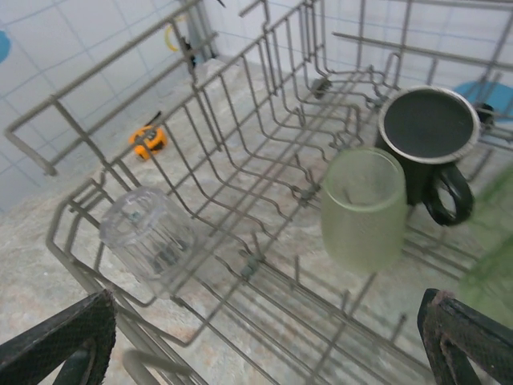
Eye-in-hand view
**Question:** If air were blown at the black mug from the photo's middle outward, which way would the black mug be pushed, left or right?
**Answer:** Right.

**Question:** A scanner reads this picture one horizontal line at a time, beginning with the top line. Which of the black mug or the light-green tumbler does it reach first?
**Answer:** The black mug.

